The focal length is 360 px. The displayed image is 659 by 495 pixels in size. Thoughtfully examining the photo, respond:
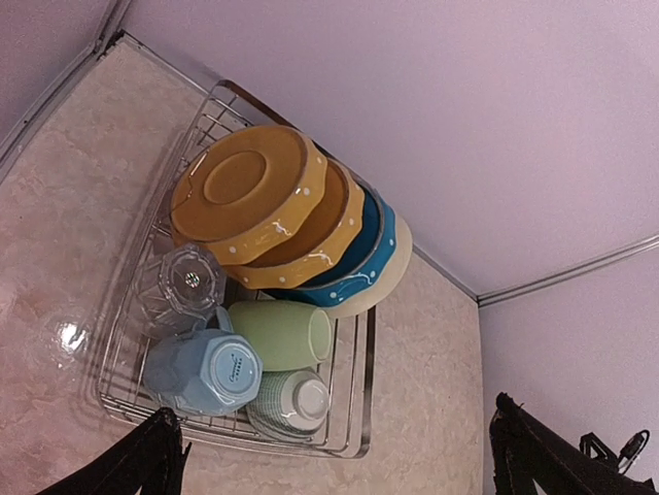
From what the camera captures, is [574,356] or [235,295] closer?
[235,295]

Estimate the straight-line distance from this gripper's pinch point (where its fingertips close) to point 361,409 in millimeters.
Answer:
506

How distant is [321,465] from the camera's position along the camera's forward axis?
0.457 metres

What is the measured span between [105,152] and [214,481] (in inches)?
16.25

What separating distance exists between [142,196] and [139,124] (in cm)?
11.0

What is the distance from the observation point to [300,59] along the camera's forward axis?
1.630ft

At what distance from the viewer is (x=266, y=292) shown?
430mm

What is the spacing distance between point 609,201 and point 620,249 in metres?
0.254

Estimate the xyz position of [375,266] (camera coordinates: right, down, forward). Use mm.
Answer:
(50, 20, 404)

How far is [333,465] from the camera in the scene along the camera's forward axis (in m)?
0.470

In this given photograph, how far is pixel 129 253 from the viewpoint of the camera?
1.216 ft

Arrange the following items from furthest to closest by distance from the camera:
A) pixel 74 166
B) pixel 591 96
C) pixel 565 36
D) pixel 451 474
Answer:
pixel 451 474 > pixel 591 96 > pixel 565 36 > pixel 74 166

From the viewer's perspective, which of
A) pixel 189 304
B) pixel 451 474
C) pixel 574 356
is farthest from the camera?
pixel 574 356

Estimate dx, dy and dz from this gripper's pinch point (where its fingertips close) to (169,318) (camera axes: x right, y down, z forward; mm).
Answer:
(-140, 9, 194)

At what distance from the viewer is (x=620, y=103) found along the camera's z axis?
45.5 cm

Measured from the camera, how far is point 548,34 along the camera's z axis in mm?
396

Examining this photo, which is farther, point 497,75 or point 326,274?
point 497,75

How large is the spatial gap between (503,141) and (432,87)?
6.91 inches

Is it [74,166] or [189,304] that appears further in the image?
[74,166]

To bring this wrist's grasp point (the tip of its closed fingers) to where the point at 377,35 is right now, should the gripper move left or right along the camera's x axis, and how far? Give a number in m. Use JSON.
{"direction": "right", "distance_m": 0.065}

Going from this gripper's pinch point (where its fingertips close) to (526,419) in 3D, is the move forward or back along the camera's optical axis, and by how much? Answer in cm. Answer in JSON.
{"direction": "back", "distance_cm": 1.8}

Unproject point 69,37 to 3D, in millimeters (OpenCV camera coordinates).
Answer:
(-319, -257, 311)

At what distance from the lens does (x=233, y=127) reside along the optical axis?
0.556 meters

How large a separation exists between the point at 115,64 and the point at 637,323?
49.21 inches

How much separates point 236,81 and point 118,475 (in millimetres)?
587

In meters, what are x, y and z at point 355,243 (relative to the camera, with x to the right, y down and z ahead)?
(0.029, -0.005, 0.414)

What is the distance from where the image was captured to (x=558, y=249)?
0.837 metres
